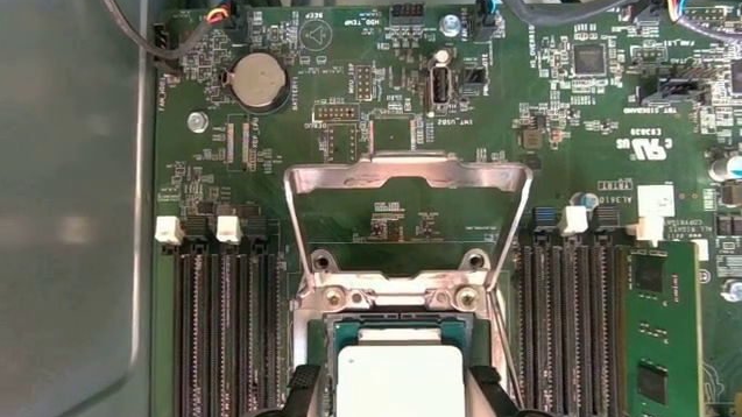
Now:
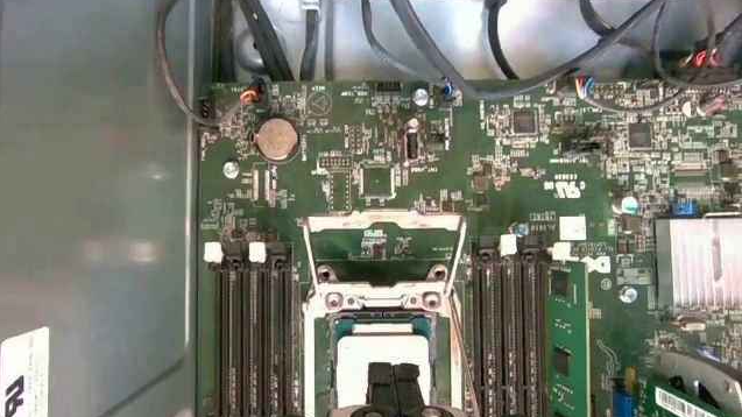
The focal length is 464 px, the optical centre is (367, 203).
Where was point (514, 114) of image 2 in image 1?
[575, 49]
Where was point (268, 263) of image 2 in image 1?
[244, 246]
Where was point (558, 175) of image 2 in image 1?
[635, 129]
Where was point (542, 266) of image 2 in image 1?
[618, 250]
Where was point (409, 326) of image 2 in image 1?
[436, 332]
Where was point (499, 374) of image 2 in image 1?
[558, 398]
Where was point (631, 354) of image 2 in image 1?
[740, 372]
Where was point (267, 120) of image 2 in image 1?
[245, 55]
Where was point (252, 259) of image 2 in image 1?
[221, 238]
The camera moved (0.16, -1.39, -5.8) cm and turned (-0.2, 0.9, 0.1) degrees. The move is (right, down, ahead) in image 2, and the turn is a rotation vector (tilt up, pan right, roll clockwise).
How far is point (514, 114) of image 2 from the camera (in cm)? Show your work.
In image 1: (575, 49)
Lens distortion: small
Corrected for the turn = (575, 49) rotated by (0.2, -0.9, -0.1) degrees = (566, 48)
Shift in y = 48 - 114 = -66 px
Pixels from centre = 48 - 203 = -155 px
Depth = (focal length * move down - pixels from centre * move ahead) / shift = (464 * (-1.39) - (-155) * (-5.8)) / (-66) = (-644.96 - 899) / (-66) = -1543.96 / (-66) = 23.4 cm
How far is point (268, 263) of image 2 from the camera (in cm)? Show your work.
In image 1: (244, 246)
Lens distortion: small
Corrected for the turn = (244, 246) rotated by (0.2, -0.9, -0.1) degrees = (236, 245)
Shift in x = 236 - 268 = -32 px
Pixels from centre = 236 - 367 = -131 px
Depth = (focal length * move right - pixels from centre * move ahead) / shift = (464 * 0.16 - (-131) * (-5.8)) / (-32) = (74.24 - 759.8) / (-32) = -685.56 / (-32) = 21.4 cm
